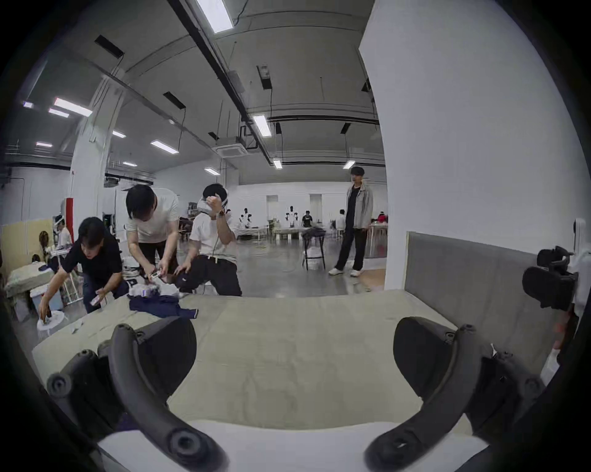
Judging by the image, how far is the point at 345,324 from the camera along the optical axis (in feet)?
2.281

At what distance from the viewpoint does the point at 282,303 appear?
92.8 cm

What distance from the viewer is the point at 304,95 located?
4815mm

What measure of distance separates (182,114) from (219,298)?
759.0cm

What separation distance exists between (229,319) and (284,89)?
650.9cm

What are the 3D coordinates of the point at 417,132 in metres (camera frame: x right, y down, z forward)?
(0.807, -0.693, 0.848)

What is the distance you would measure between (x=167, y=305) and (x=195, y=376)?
0.527 m

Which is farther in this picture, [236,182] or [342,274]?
[236,182]

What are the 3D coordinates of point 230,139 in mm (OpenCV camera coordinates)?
(-2109, -3117, 4837)

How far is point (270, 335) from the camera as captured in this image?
0.637 m

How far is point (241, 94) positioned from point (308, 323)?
6.732 meters

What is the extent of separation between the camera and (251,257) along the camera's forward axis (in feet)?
14.056

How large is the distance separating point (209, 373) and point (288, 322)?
42.1cm

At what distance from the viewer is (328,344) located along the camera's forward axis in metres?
0.570

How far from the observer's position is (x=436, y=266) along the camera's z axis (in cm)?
69.2

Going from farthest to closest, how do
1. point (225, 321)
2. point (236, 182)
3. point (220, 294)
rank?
point (236, 182)
point (220, 294)
point (225, 321)

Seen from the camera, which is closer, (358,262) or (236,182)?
(358,262)

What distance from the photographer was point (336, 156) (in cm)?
915.1

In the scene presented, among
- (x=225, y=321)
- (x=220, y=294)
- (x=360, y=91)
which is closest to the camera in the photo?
(x=225, y=321)

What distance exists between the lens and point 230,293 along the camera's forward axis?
1.104m

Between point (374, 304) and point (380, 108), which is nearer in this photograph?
point (374, 304)

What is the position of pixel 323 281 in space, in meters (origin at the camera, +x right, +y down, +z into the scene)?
(0.407, 0.679, 2.563)

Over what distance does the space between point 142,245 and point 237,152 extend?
202.78 inches
